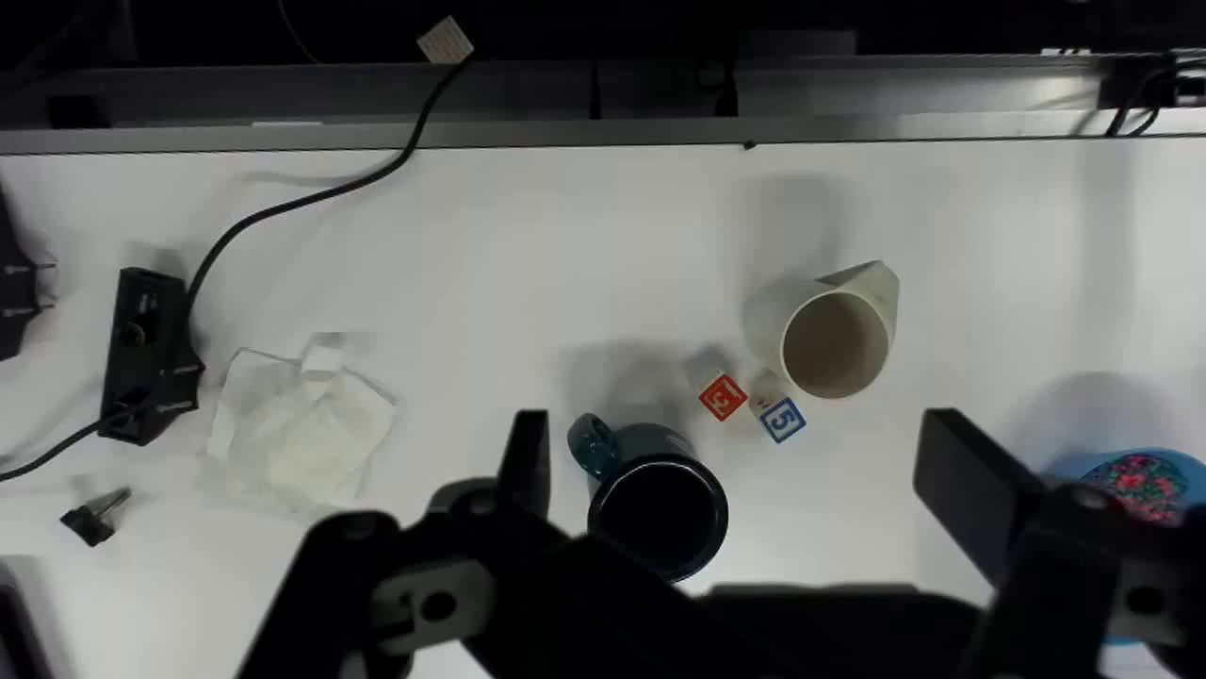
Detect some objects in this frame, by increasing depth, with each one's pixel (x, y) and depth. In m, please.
- black electronic device: [19, 303], 0.507 m
- black electronic device: [154, 372], 0.513 m
- white mug: [832, 336], 0.544 m
- dark teal mug: [652, 499], 0.546 m
- toy letter block: [723, 397], 0.558 m
- crumpled white tissue: [300, 438], 0.567 m

